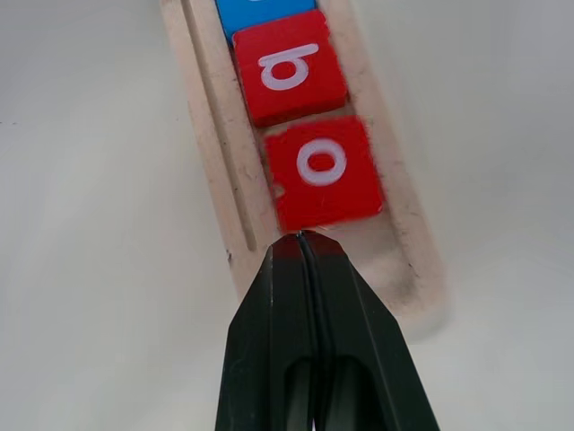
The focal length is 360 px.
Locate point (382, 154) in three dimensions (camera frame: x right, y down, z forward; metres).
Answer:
(0.032, -0.019, 0.113)

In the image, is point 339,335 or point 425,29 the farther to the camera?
point 425,29

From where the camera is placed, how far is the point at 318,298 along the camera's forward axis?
0.065m

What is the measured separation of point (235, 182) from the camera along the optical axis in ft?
0.367

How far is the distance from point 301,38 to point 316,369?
10.0 cm

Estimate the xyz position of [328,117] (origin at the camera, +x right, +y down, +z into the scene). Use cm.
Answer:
(1.5, -3.1, 11.4)

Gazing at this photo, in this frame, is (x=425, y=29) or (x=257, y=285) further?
(x=425, y=29)

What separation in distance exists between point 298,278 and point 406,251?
0.049 m

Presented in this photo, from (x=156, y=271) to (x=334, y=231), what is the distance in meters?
0.069

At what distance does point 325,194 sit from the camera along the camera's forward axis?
0.339 feet

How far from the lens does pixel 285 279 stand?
2.76 inches

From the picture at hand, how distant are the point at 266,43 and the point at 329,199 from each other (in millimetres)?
56

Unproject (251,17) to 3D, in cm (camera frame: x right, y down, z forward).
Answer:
(-1.0, -6.6, 11.8)

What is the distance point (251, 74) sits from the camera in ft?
0.374

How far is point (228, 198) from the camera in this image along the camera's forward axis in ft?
0.363

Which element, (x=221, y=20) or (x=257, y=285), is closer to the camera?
(x=257, y=285)

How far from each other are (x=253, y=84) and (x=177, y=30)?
0.121 feet

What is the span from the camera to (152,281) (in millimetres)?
132

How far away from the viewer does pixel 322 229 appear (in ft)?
0.342

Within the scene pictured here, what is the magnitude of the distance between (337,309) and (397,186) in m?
0.060

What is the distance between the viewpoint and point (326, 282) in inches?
2.69
